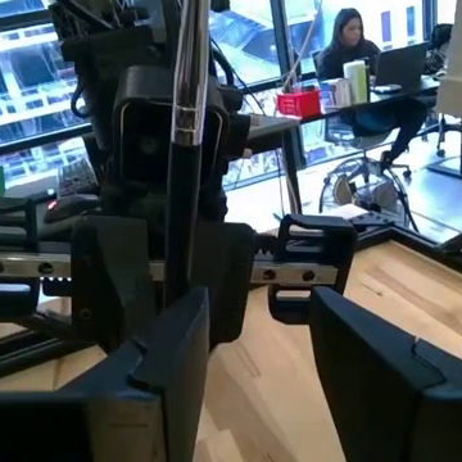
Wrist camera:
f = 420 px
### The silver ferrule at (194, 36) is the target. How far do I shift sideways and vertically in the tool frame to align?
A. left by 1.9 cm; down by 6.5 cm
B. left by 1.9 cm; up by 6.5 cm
B

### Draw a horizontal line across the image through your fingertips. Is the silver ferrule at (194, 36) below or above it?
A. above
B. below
A

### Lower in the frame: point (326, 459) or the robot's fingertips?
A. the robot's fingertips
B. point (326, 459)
B

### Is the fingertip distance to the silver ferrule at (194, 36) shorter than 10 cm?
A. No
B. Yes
B

